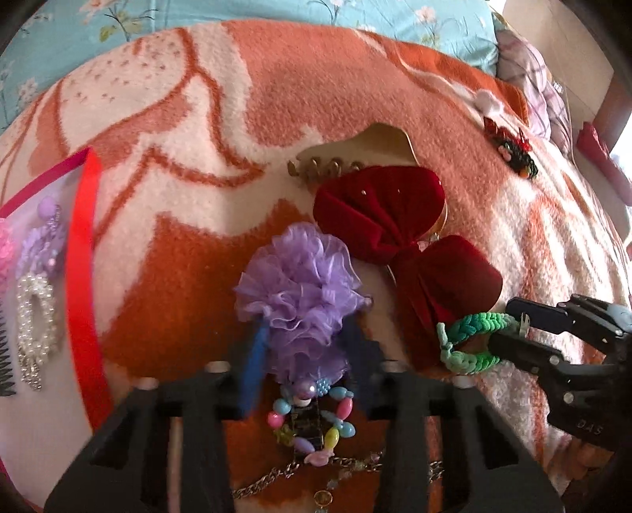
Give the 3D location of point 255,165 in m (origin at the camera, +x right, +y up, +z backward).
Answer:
(-0.040, 0.077, -0.189)

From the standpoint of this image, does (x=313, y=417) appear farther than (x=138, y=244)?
No

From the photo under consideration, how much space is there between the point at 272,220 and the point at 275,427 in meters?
0.134

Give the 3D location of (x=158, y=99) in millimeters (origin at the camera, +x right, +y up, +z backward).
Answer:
(-157, 172, -186)

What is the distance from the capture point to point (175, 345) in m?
0.114

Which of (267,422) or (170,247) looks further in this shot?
(170,247)

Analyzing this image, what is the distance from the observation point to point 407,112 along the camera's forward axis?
0.212m

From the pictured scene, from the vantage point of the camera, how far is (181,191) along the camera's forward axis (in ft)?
0.533

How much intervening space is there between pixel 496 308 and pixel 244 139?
24.4 cm

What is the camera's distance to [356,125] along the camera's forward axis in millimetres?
203

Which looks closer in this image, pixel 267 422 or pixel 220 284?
pixel 267 422

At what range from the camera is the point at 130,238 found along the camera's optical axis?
0.135 meters

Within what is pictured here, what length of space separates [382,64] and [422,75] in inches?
2.93

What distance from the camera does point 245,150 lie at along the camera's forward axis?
193 mm

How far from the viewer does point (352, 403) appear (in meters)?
0.113

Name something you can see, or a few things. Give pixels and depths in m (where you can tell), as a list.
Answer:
- beaded bracelet (311,422)
- chain (276,477)
- red-rimmed tray (80,276)
- pearl bracelet (35,311)
- purple ruffled scrunchie (300,284): 0.112 m
- red velvet bow (395,233): 0.134 m

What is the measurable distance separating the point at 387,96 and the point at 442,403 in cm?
28.7

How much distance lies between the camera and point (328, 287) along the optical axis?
0.358ft
